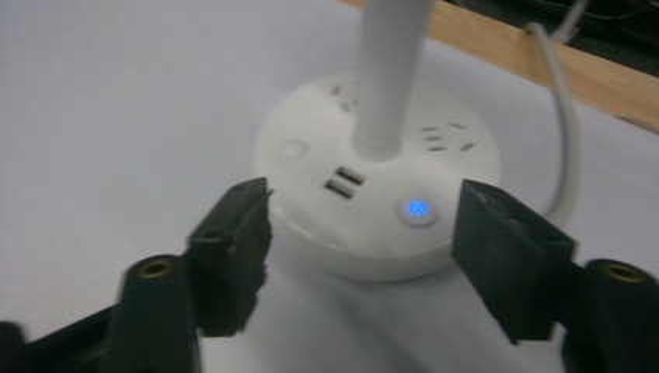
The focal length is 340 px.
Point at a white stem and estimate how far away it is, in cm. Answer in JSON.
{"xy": [389, 70], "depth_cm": 11.8}
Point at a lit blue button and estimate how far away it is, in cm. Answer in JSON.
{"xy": [417, 209], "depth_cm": 13.9}
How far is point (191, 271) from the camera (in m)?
0.07
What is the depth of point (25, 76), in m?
0.24
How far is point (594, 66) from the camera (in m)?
0.28
